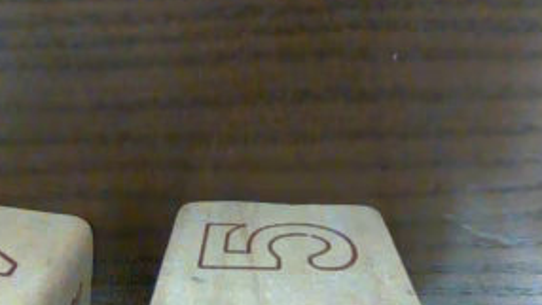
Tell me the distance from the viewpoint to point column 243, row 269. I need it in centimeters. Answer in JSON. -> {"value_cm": 7.3}
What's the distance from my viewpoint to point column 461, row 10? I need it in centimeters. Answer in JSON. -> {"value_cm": 8.3}
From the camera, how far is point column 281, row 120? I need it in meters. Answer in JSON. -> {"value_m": 0.088}
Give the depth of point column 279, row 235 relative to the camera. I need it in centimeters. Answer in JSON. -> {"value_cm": 8.2}
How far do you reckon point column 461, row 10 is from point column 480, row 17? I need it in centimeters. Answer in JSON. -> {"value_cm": 0.3}
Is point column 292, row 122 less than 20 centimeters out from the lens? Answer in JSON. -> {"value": true}
